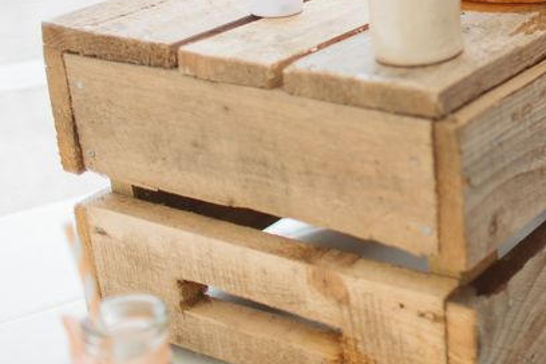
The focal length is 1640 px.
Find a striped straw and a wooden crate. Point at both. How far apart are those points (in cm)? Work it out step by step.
Striped straw: pixel (83, 269), depth: about 95.5 cm
Wooden crate: pixel (371, 115), depth: about 99.9 cm
Offset across the image: about 18.5 cm
Depth offset = 99.9 - 95.5 = 4.4 cm
Straight-line distance = sqrt(offset across the image^2 + depth offset^2) = sqrt(18.5^2 + 4.4^2) = 19.0 cm
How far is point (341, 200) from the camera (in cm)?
102.5
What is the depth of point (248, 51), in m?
1.059
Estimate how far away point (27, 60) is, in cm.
135.4
